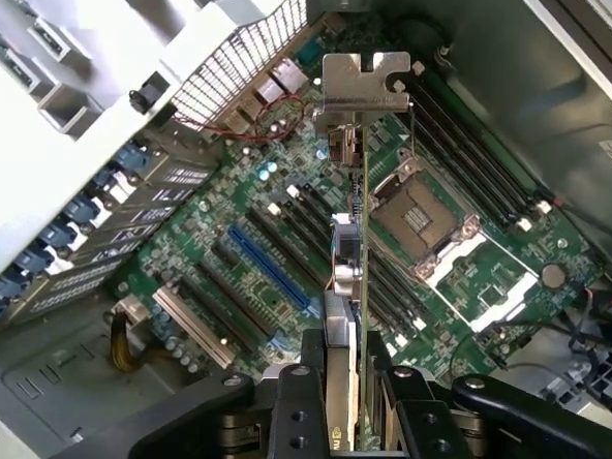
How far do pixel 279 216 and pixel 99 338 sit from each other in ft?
0.549

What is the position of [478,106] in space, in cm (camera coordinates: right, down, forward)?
(13.5, -9.6, 31.6)

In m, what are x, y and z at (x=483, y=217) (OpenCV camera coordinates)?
(0.146, -0.010, 0.332)

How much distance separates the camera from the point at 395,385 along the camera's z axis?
0.102 metres

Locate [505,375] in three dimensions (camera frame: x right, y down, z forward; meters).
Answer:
(0.176, 0.129, 0.353)

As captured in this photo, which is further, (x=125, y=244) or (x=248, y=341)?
(x=248, y=341)

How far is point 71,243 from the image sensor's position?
23.2 centimetres

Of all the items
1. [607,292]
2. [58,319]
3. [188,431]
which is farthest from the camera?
[607,292]

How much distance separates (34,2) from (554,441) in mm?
453

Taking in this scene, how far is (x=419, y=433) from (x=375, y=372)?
3.9cm

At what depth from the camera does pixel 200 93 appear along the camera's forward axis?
9.23 inches

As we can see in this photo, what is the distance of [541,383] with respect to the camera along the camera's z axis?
1.158 feet

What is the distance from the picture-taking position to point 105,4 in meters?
0.346

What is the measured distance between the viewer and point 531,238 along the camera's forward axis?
0.331 meters

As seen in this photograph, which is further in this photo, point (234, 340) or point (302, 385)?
point (234, 340)

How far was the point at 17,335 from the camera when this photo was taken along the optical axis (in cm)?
25.2

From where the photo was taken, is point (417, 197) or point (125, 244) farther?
point (417, 197)

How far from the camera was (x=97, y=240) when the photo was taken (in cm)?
25.4

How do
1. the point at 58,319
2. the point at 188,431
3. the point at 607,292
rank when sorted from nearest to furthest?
the point at 188,431
the point at 58,319
the point at 607,292

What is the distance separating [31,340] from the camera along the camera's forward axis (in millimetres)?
259

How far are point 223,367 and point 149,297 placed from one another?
3.48 inches

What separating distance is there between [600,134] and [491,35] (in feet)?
0.268

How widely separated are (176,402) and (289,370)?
1.23 inches
